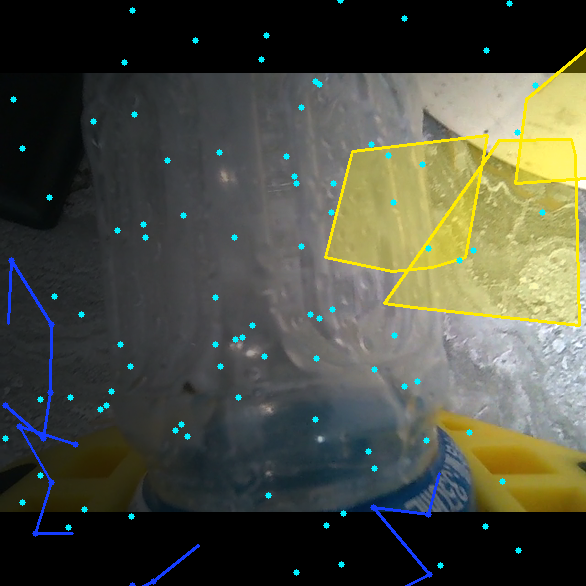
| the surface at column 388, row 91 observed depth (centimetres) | 11.2 |
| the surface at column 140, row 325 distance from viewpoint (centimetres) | 10.1 |
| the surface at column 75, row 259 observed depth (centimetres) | 10.4 |
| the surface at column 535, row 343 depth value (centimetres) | 10.6 |
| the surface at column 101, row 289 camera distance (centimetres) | 10.3 |
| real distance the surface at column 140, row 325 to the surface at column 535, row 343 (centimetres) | 11.6 |
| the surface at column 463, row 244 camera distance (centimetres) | 10.9 |
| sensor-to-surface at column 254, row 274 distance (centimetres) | 10.0 |
